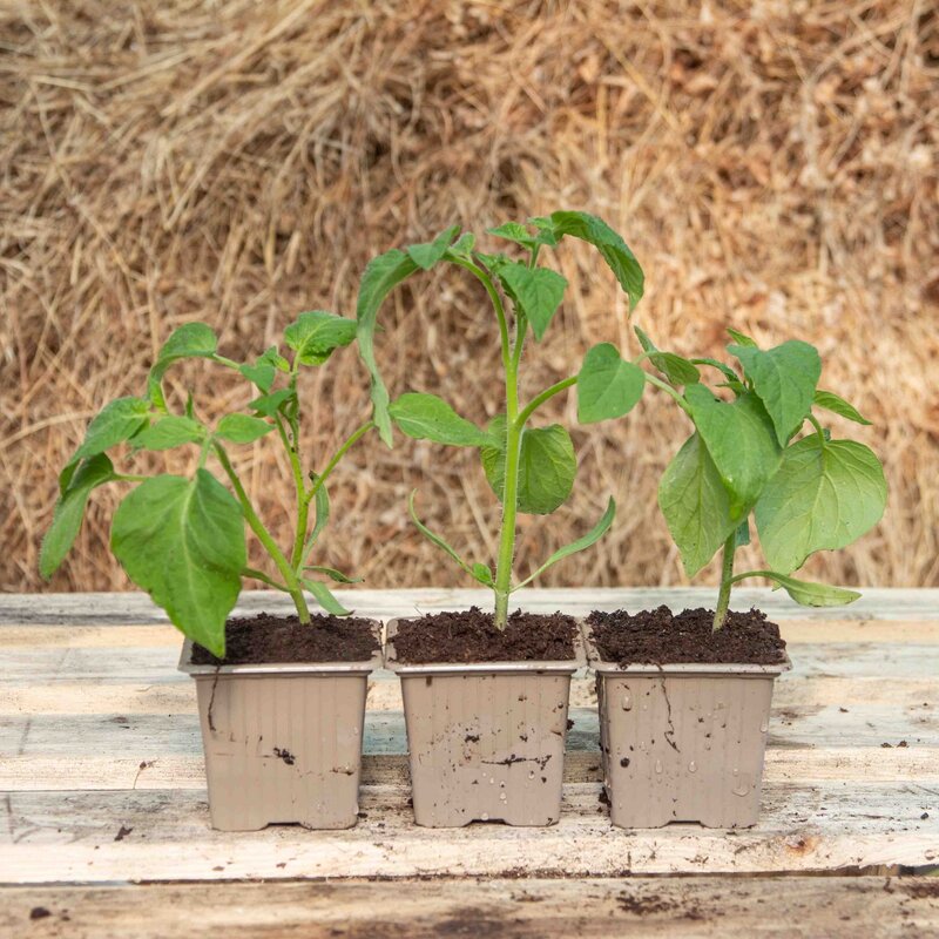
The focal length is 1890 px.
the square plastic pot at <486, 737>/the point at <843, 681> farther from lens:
the point at <843, 681>
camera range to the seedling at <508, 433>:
862 millimeters
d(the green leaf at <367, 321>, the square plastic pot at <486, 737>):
197 millimeters
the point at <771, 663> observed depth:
842 millimeters
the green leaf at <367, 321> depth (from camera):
809 millimeters
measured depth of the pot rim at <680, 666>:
842 millimeters
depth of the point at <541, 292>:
792 millimeters
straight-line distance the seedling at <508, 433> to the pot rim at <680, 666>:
130 millimeters
